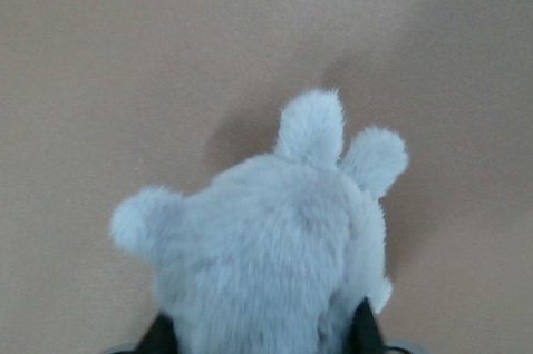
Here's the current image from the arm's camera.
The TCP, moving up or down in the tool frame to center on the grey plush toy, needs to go 3.4 centimetres up.
